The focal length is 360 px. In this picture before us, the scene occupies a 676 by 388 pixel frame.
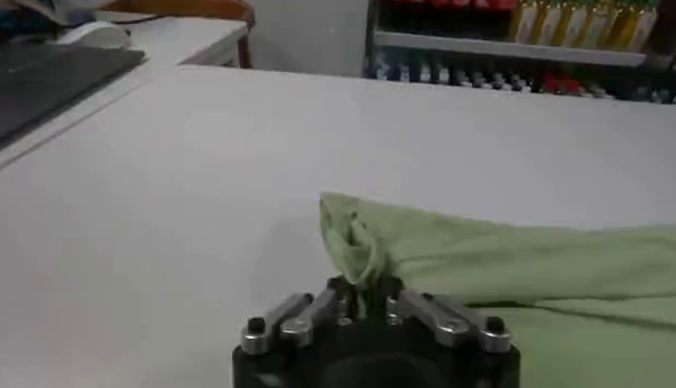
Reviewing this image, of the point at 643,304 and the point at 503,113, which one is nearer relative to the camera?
the point at 643,304

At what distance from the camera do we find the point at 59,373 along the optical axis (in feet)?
0.578

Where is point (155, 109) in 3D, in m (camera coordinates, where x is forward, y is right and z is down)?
(0.438, -0.222, -0.102)

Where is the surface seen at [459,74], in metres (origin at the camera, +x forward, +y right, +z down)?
(1.365, 0.463, -0.454)

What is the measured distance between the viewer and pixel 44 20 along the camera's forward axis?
71.0 cm

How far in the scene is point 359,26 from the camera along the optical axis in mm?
1712

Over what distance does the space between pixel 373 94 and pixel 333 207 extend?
11.64 inches

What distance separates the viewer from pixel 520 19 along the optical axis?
1.152 meters

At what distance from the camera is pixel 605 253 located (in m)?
0.247

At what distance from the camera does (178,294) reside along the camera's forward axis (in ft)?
0.714

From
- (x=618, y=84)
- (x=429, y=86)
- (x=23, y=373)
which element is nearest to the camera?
(x=23, y=373)

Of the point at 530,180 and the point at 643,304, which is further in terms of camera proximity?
the point at 530,180

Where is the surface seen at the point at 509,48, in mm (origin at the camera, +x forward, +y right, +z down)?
(1169, 562, -476)

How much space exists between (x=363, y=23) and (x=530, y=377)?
1761 millimetres

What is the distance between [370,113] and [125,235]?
1.015 ft

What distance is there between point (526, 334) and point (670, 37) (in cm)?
139.4

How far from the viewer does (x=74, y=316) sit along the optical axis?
0.662 ft

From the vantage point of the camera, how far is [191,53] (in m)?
0.651

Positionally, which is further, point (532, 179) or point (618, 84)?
point (618, 84)

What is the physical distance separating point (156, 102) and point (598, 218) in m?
0.495

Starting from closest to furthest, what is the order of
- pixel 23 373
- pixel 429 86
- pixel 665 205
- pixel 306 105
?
pixel 23 373 → pixel 665 205 → pixel 306 105 → pixel 429 86

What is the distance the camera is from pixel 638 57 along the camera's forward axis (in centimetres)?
116.2

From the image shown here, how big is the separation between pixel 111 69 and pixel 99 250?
0.389 meters
